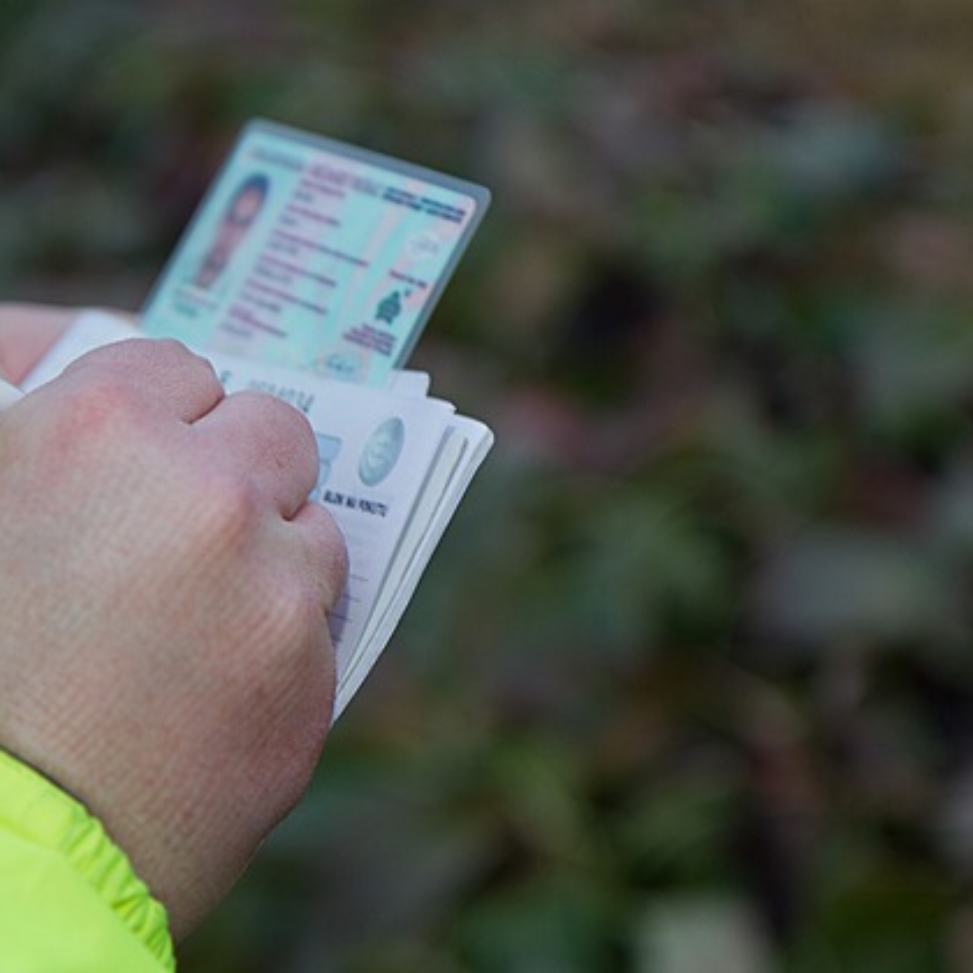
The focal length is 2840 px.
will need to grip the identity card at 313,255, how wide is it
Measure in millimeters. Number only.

87

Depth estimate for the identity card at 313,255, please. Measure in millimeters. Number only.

716

